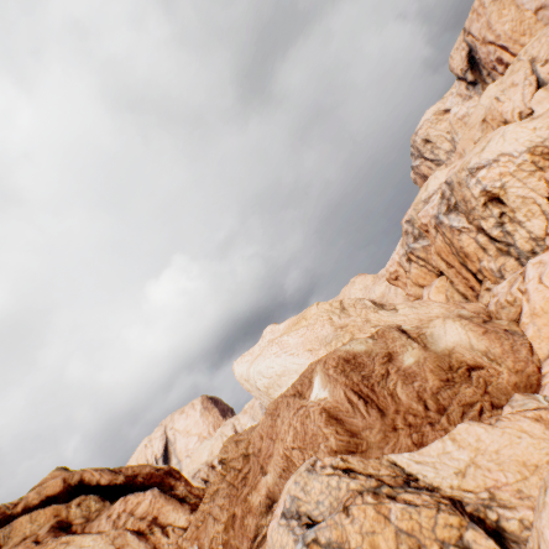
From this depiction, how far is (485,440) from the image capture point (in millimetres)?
21407

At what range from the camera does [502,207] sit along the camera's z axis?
127 feet

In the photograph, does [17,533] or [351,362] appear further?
[17,533]

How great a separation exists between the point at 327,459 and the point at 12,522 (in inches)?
880

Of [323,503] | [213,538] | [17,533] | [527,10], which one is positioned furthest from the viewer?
[527,10]

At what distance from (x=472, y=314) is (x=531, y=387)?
7.22 metres

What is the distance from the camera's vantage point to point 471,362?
25.8 m

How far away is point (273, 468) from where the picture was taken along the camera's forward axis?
23326mm

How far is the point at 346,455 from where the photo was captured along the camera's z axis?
21.9m

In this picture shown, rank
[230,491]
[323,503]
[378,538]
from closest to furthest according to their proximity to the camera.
[378,538] < [323,503] < [230,491]

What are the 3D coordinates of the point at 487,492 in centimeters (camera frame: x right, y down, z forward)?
(988, 994, 1884)

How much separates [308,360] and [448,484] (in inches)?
665

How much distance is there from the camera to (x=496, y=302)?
109ft

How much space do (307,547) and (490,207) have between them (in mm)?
35713

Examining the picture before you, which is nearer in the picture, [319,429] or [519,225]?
[319,429]

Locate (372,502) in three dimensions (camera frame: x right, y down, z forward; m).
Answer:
(4.44, 10.04, 18.47)

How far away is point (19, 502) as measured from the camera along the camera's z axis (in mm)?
30073

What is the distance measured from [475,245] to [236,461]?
107 feet

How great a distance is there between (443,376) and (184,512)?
19914 millimetres

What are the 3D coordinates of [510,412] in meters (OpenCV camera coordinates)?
(13.98, 8.02, 23.64)

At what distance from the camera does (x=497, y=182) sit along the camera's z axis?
38.4 meters

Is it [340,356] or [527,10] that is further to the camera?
[527,10]

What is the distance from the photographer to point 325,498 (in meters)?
19.3
